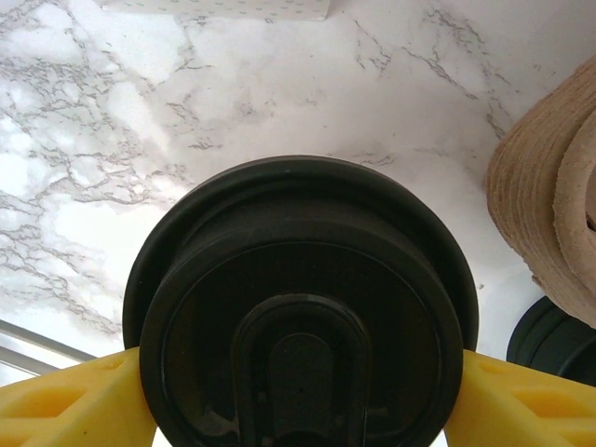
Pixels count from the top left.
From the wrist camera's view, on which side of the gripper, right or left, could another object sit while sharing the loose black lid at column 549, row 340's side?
right
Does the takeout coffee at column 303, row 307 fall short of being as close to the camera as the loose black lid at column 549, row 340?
no
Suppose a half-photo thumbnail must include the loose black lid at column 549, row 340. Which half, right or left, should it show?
right
